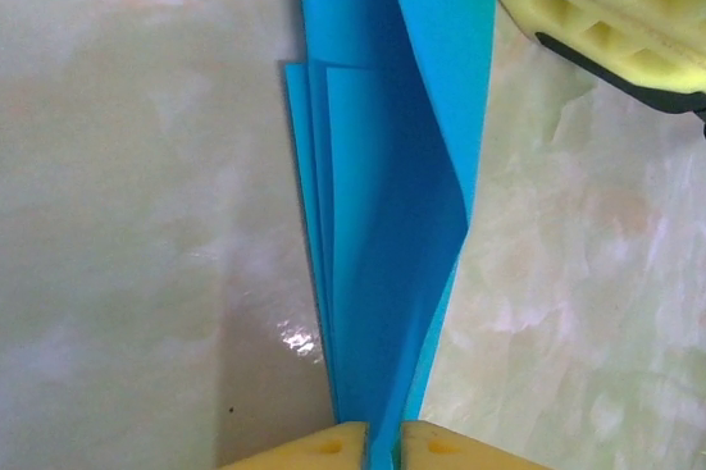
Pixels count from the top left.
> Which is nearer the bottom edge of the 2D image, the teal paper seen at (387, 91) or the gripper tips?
The gripper tips
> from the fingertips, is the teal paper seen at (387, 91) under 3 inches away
Yes
